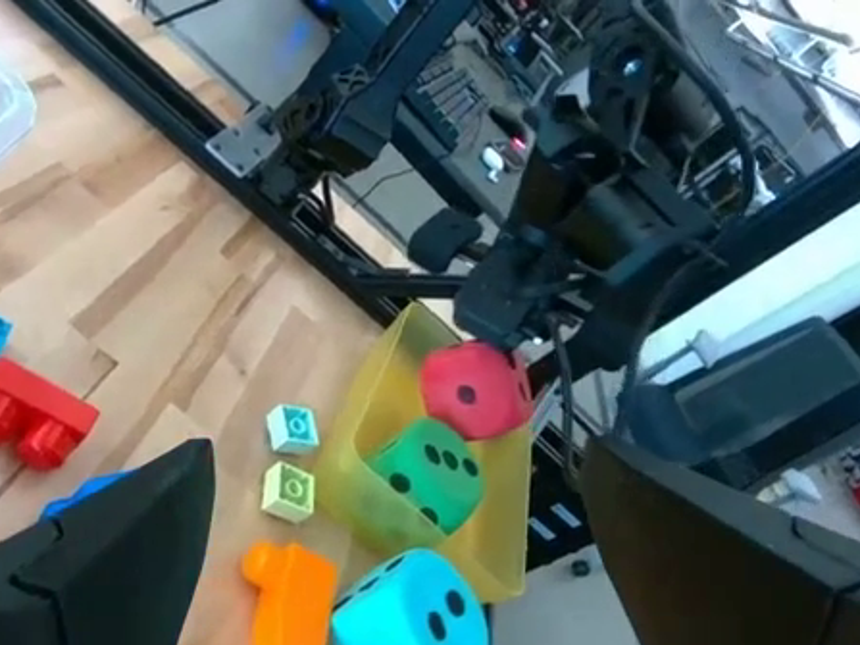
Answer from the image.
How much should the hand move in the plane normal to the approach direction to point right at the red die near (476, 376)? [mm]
right: 98 mm, then down: 143 mm
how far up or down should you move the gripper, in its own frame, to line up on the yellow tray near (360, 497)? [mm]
down: 205 mm
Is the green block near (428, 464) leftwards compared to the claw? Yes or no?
no
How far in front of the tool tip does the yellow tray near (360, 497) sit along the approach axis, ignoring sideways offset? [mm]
304 mm
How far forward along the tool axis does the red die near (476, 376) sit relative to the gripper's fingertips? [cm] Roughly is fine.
39 cm
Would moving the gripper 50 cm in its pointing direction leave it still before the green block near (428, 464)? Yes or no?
no
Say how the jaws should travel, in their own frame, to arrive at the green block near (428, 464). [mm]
right: 51 mm, then down: 189 mm, then forward: 324 mm
